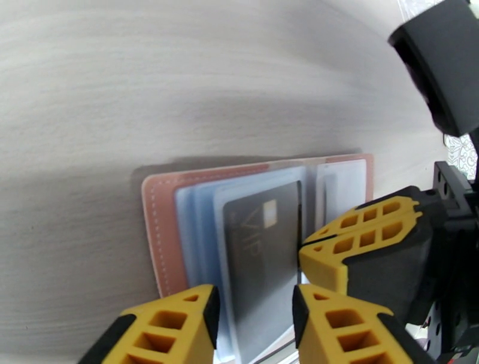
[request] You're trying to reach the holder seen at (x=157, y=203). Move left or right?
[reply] Left
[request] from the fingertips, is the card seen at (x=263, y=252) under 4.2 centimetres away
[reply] Yes
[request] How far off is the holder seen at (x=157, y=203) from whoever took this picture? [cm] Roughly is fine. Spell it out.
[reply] Nine centimetres
